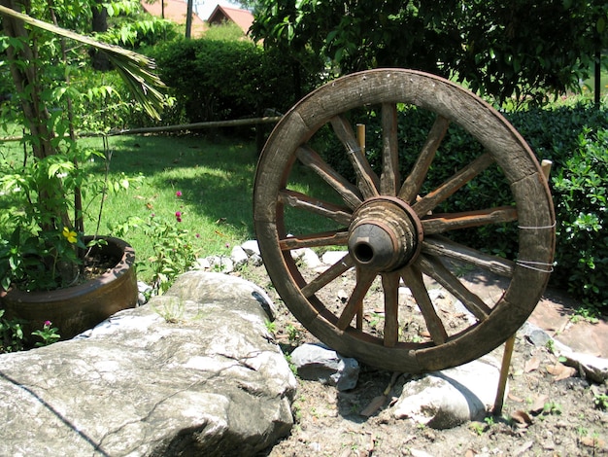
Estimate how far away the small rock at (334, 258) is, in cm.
485.9
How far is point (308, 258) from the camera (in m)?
4.777
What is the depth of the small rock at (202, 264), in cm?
458.6
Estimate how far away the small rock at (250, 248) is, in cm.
489.5
